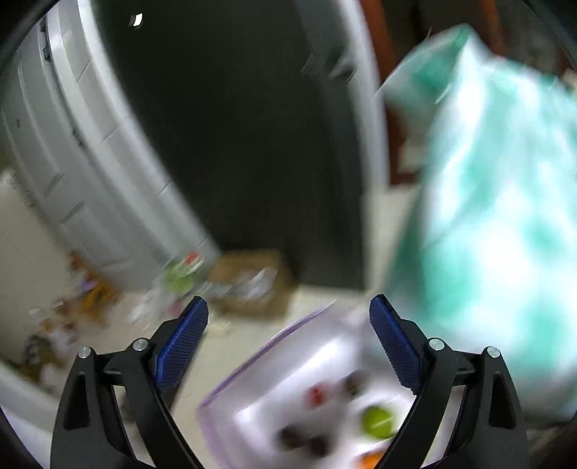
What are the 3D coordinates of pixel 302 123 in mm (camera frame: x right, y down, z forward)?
(26, -227, 393)

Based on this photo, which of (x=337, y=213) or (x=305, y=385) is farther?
(x=337, y=213)

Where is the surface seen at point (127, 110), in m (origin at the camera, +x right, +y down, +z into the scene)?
(-0.464, -0.371, 0.430)

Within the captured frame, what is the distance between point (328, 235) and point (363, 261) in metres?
0.151

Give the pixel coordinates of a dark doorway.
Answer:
(234,144)

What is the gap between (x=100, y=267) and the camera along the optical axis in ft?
3.244

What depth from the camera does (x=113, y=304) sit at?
1.169 meters

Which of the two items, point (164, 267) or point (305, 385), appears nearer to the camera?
point (305, 385)

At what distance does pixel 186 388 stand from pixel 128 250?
67.7 cm

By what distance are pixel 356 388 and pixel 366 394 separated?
1.9cm

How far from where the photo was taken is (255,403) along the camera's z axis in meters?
0.276

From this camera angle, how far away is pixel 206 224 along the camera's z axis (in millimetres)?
757

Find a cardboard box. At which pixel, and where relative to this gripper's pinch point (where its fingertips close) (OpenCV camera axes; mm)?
[251, 284], offset (-132, 125, 641)

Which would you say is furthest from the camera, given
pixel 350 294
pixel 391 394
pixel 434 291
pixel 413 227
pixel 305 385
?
pixel 350 294

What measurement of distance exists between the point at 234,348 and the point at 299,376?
0.588 metres

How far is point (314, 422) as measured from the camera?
0.781 feet

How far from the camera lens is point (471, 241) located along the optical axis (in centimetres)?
13.1

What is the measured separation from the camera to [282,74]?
1.055ft

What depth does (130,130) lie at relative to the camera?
47.3cm
